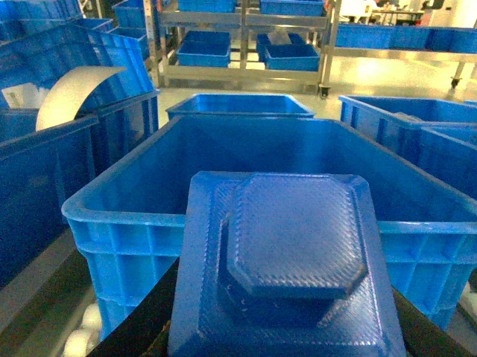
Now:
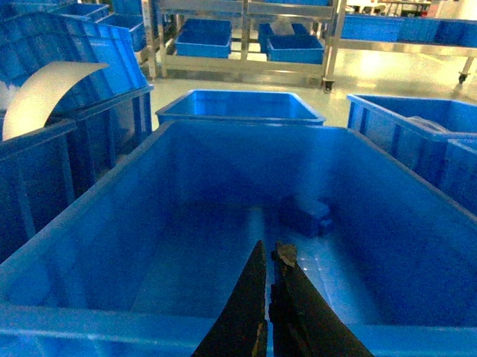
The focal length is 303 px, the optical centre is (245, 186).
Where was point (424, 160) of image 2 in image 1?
[404, 147]
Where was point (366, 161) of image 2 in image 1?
[349, 144]
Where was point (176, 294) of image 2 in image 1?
hidden
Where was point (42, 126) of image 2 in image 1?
[72, 119]
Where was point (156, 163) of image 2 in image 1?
[170, 148]
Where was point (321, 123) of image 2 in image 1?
[312, 116]
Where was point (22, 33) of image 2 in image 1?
[53, 43]
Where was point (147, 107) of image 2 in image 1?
[155, 110]
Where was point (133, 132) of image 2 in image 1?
[143, 132]
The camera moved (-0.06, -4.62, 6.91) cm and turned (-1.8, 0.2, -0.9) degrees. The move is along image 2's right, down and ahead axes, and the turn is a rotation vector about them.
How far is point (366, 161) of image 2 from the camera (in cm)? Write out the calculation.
In image 1: (349, 144)
Lens distortion: small
Without the rotation = (349, 144) rotated by (1.8, -0.2, 0.9) degrees = (349, 136)
Shift in y = 136 - 161 = -25 px
Pixels from centre = 136 - 186 = -50 px
Depth = (focal length * move down - pixels from centre * move ahead) / shift = (303 * (-4.62) - (-50) * 6.91) / (-25) = (-1399.86 - (-345.5)) / (-25) = -1054.36 / (-25) = 42.2 cm
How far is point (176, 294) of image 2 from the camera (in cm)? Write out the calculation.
In image 1: hidden, so can't triangulate
Estimated depth ≈ 36.6 cm
